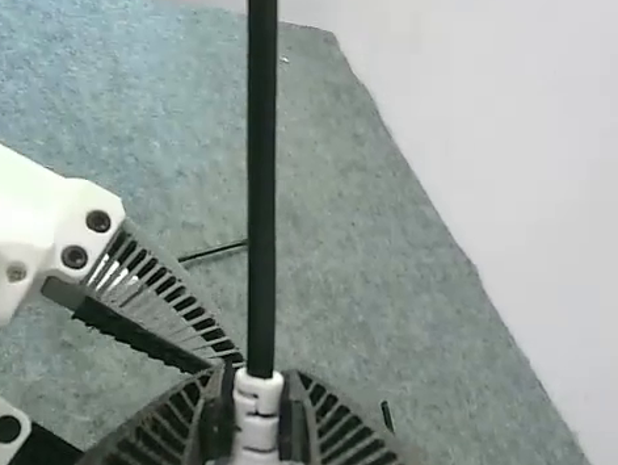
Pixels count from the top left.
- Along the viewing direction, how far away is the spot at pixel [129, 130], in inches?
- around 20.1 in
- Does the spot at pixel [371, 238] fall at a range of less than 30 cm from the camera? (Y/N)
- N
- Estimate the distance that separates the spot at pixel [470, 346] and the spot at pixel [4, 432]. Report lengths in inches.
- around 18.6 in
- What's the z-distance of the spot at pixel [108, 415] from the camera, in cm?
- around 35.0 cm
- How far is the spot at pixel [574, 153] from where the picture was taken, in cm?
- around 53.1 cm
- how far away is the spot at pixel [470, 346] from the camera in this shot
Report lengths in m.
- around 0.540 m
